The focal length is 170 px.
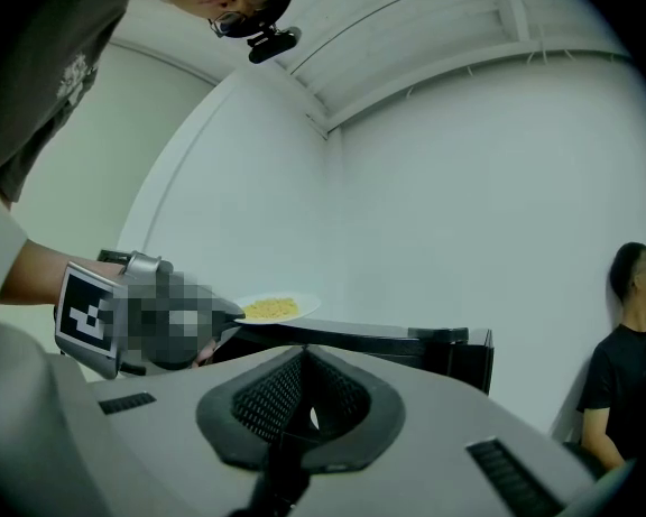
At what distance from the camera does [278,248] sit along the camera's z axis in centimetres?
90.2

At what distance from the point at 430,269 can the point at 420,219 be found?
276 mm

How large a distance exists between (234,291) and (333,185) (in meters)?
1.051

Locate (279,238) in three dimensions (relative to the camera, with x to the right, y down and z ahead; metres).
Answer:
(-0.238, -0.113, 0.916)

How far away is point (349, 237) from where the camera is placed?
1104 mm

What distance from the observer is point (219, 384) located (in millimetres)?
54

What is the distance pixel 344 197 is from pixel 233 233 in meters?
0.822

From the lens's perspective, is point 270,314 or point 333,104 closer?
point 270,314

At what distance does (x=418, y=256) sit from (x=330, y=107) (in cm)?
162.4

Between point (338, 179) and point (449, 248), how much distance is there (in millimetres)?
931

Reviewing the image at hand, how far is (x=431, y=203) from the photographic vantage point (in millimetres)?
810

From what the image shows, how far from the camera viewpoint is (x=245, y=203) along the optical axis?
2.570 feet

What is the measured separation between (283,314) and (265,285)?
62.6cm

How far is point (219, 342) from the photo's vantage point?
155 mm

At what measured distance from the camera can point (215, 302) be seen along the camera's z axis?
16.4cm

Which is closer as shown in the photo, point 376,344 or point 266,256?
point 376,344

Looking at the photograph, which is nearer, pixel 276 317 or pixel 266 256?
pixel 276 317

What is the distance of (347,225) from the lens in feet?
3.726

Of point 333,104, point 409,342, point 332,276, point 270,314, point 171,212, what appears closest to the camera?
point 409,342

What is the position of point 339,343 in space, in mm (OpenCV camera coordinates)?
(22, 107, 200)

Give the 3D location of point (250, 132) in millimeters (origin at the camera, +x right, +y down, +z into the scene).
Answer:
(-432, -780, 853)

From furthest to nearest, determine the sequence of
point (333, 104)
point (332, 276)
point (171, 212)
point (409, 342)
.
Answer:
point (333, 104) → point (332, 276) → point (171, 212) → point (409, 342)

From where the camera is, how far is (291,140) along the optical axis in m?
1.115
